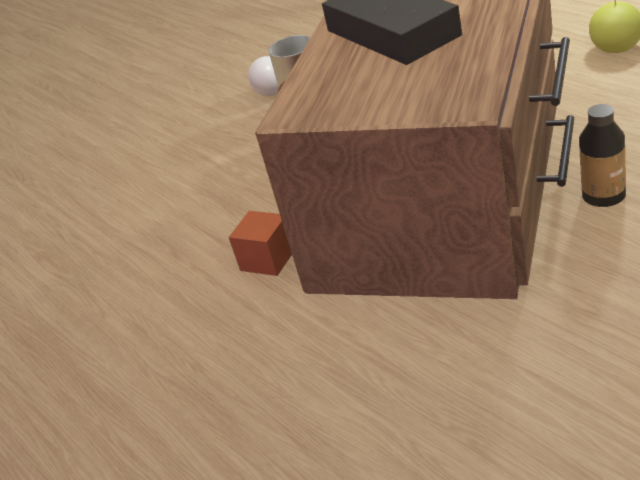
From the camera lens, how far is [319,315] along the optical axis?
44.07 inches

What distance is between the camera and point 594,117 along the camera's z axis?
110.2cm

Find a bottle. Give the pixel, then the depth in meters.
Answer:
(602,158), 1.119 meters

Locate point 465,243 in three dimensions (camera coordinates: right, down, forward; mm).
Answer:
(163, 4, 1035)

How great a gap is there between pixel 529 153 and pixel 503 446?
0.350 metres

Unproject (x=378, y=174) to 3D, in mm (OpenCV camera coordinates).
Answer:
(64, -71, 1006)

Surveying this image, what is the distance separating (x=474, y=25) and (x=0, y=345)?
2.386 ft

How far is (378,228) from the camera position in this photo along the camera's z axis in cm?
105.6

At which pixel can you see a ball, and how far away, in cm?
(263, 77), 154.6 cm

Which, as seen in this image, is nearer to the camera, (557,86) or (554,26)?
(557,86)

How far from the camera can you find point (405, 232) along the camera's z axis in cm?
104.9

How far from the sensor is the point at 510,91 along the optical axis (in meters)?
0.993

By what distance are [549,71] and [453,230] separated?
1.174 ft

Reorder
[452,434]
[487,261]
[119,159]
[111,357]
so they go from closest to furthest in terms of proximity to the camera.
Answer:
[452,434] → [487,261] → [111,357] → [119,159]

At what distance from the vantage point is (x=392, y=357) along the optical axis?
3.403ft

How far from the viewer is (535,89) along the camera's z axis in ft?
3.674

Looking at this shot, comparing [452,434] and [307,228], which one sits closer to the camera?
[452,434]

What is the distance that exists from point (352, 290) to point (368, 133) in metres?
0.234

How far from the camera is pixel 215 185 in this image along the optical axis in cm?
140.3
